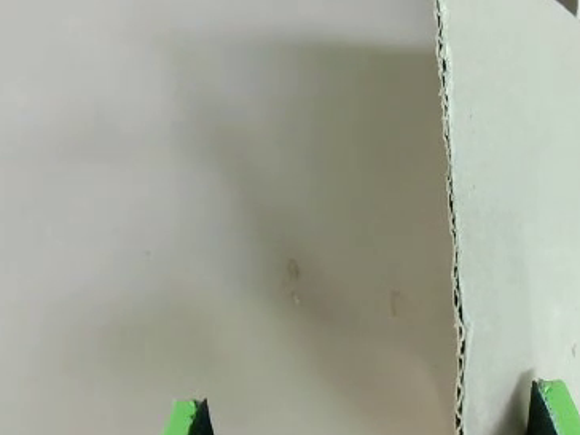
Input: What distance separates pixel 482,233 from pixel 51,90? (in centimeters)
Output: roughly 23.4 cm
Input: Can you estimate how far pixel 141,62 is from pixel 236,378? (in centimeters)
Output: roughly 16.9 cm
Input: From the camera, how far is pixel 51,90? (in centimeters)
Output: roughly 27.7 cm
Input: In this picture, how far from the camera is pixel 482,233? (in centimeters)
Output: roughly 12.8 cm
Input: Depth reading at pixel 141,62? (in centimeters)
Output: roughly 28.3 cm
